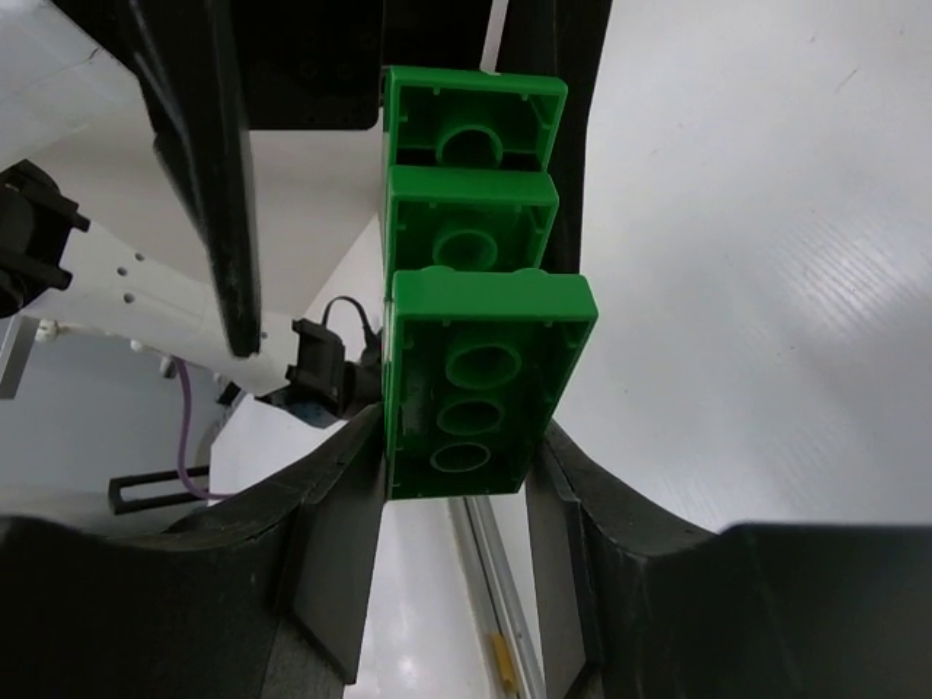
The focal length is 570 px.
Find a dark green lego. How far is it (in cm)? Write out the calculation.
Location: (447, 117)
Endpoints: (385, 115), (558, 122)
Span in pixels = √((558 − 385)² + (122 − 115)²) = 173 px
True span ≈ 3.1 cm
Distance from the camera = focal length × true span ÷ span in pixels = 570 × 3.1 ÷ 173 = 10.2 cm
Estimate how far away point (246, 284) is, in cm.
11.0
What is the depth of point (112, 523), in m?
2.398
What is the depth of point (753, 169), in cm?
37.4
